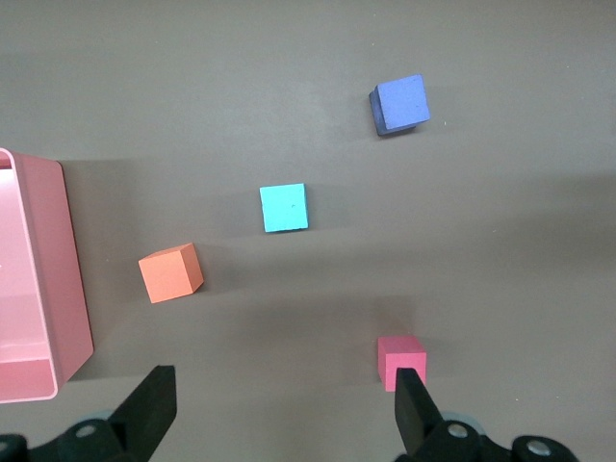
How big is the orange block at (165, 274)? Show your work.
Actual size ≈ 7.6 cm
Edge pixels: (145, 281), (198, 265)
Size in pixels = √((198 − 145)² + (281 − 265)²) = 55 px
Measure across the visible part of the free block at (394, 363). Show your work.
Actual size ≈ 6.8 cm
Edge pixels: (378, 363), (425, 363)
Size in pixels = 425 − 378 = 47 px
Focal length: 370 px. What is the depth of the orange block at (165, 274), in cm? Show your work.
Depth = focal length × actual size ÷ size in pixels = 370 × 7.6 ÷ 55 = 51.1 cm
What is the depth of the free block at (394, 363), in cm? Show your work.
Depth = focal length × actual size ÷ size in pixels = 370 × 6.8 ÷ 47 = 53.5 cm
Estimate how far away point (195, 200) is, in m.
0.550
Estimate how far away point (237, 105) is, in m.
0.531
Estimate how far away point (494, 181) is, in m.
0.555
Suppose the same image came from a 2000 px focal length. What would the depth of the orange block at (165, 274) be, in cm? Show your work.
Depth = focal length × actual size ÷ size in pixels = 2000 × 7.6 ÷ 55 = 276.4 cm
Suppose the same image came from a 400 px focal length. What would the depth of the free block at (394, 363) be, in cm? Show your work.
Depth = focal length × actual size ÷ size in pixels = 400 × 6.8 ÷ 47 = 57.9 cm
